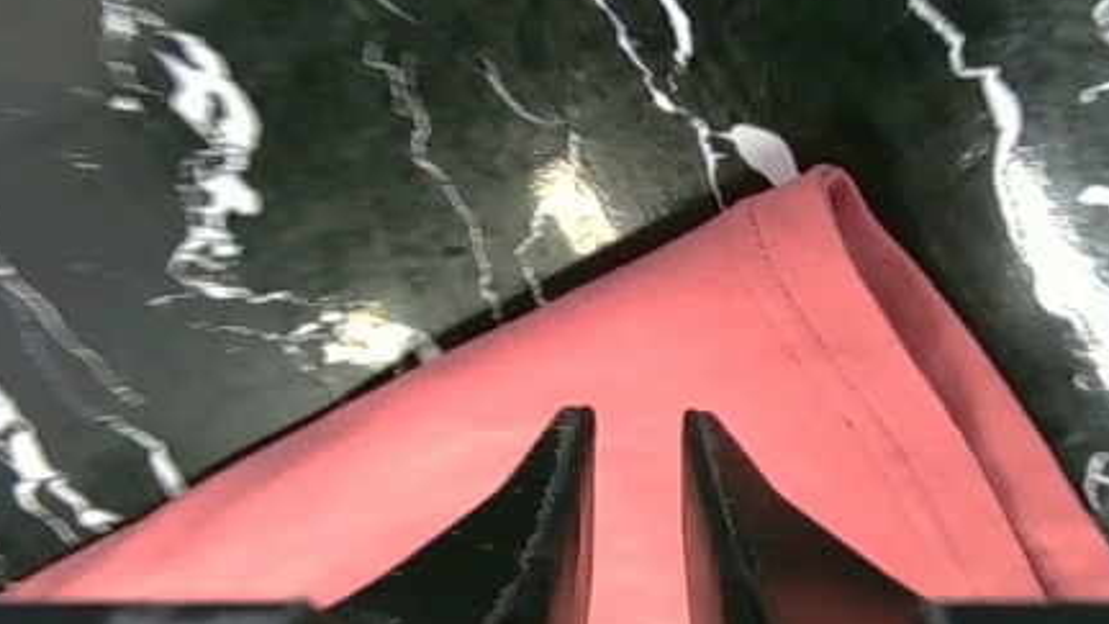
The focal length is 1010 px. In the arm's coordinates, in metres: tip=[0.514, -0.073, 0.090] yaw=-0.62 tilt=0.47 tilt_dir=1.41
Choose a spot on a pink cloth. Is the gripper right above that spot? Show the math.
Pink cloth: at (781, 319)
Where the gripper would land: (707, 259)
Gap right in the picture ≈ 0.015 m
Gap up in the picture ≈ -0.013 m
Picture right, in the arm's axes = (cos(yaw), sin(yaw)) = (cos(-0.62), sin(-0.62)) = (0.814, -0.581)
Picture up, in the arm's axes = (-sin(yaw), cos(yaw)) = (0.581, 0.814)
Move = gap right · picture right + gap up · picture up = 0.015 · (0.814, -0.581) + (-0.013) · (0.581, 0.814) = (0.005, -0.019) m
Target = tip + move = (0.514, -0.073) + (0.005, -0.019) = (0.519, -0.092) m
Distance to move = √(0.005² + (-0.019)²) = 0.01965 m
Lined up (within 0.02 m)? 0.01965 < 0.02, so yes
